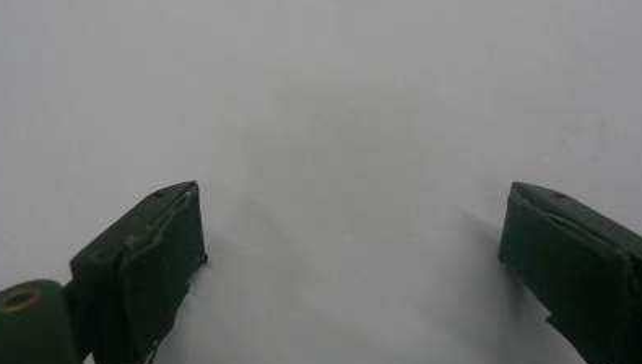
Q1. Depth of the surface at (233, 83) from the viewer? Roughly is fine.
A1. 15 cm

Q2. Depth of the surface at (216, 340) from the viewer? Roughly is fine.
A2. 10 cm

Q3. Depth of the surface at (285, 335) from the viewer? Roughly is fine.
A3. 10 cm

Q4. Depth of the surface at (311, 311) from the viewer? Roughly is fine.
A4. 11 cm

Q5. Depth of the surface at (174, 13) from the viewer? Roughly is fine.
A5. 16 cm

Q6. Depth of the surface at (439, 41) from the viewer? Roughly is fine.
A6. 16 cm

